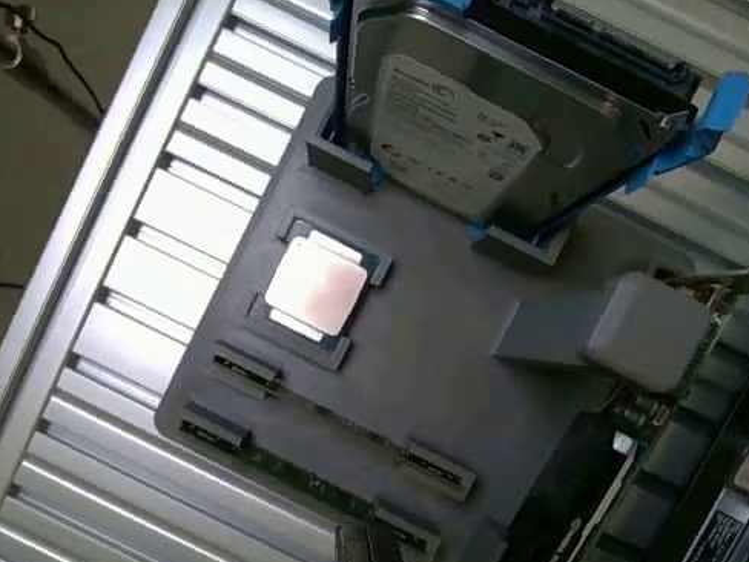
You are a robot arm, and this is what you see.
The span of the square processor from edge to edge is 42 millimetres.
